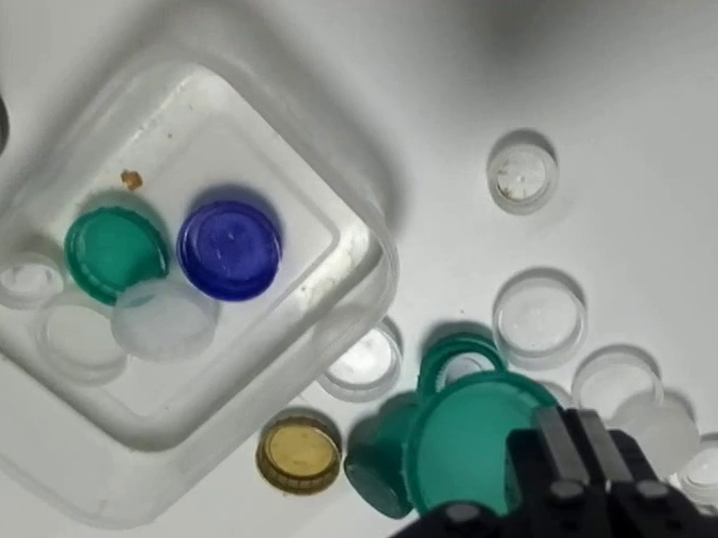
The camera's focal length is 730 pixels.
Tell me the width of the green cap at column 114, row 242 in the real world.
Options: 2.6 cm | 4.0 cm

4.0 cm

Teleop here, how wide is the dark blue cap at column 229, row 234 so I can set the jaws?
Options: 4.1 cm | 2.1 cm | 0.6 cm | 1.1 cm

4.1 cm

Which object has the greater depth, the gold cap at column 299, row 445 or the green cap at column 114, row 242?
Options: the green cap | the gold cap

the gold cap

I'd like to know the width of the gold cap at column 299, row 445.
Options: 3.9 cm | 9.6 cm | 6.1 cm | 2.5 cm

3.9 cm

